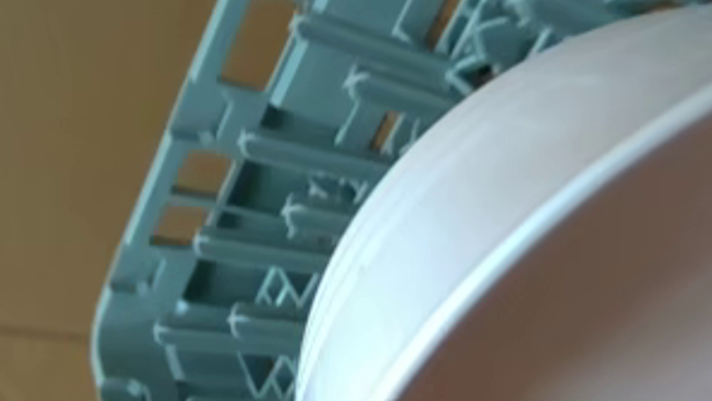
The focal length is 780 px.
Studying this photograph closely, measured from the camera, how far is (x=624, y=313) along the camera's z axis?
127mm

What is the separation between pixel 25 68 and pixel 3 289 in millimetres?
141

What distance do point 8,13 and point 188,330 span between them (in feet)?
0.631

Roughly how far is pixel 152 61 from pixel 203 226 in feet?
0.364

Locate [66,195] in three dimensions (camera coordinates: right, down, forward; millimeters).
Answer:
(-173, -3, 454)

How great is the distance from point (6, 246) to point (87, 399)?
0.137 meters

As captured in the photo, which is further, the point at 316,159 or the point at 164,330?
the point at 164,330

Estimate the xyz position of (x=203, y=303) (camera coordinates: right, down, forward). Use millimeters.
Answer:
(-84, 57, 422)

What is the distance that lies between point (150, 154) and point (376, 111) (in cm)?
16.4

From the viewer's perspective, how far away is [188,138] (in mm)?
370

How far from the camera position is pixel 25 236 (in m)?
0.453

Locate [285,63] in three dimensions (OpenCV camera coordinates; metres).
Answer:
(-0.034, -0.064, 0.366)

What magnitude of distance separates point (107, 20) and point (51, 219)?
125mm

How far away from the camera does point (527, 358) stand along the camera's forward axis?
4.92 inches

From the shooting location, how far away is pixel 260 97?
370 millimetres

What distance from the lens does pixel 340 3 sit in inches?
13.96

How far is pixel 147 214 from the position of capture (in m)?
0.384

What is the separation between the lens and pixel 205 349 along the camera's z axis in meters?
0.418

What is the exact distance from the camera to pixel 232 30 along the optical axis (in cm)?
34.8
